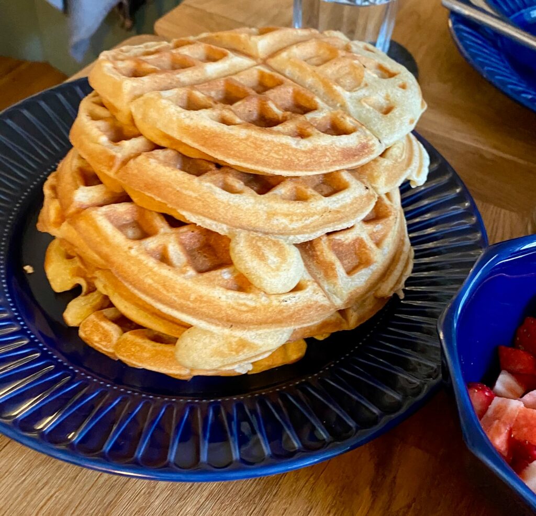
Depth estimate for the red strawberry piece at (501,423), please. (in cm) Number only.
36
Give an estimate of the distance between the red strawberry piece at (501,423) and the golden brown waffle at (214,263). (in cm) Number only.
16
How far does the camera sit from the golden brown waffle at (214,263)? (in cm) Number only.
42
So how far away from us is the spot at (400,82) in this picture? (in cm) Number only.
47
